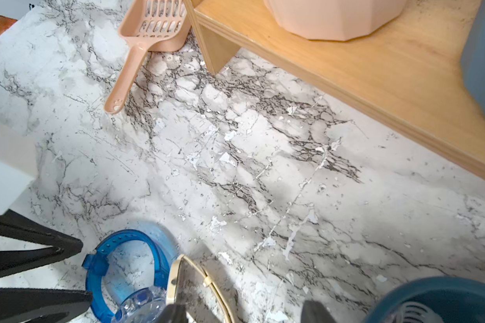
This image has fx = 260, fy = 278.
- Which side should I shove the blue watch seen at (x=141, y=307) from, right or left, so it slides out of the frame across the more distant side edge?
= left
- Between the blue watch seen at (x=141, y=307) and the beige watch seen at (x=229, y=319), which would min() with key set to pixel x return, the blue watch seen at (x=141, y=307) or the beige watch seen at (x=229, y=319)?
= the blue watch
